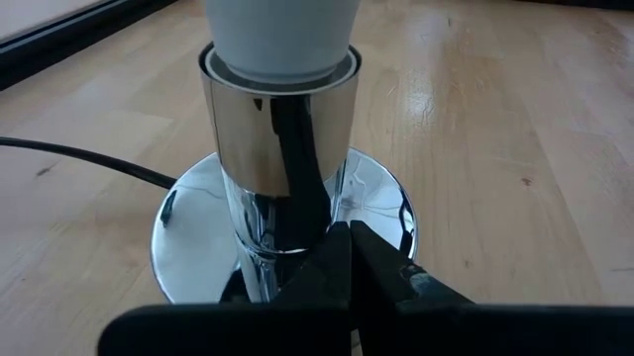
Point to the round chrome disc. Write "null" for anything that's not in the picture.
<188, 248>
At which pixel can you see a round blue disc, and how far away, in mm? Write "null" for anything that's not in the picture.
null
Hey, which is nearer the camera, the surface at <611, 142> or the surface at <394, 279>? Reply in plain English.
That's the surface at <394, 279>.
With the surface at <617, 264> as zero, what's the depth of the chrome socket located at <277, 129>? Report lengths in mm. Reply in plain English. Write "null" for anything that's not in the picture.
Looks like -106 mm.
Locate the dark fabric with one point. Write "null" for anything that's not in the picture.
null
